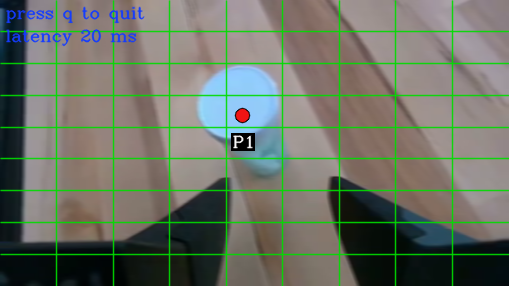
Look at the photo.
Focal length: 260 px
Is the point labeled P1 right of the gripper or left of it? Left.
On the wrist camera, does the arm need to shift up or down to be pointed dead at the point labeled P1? Up.
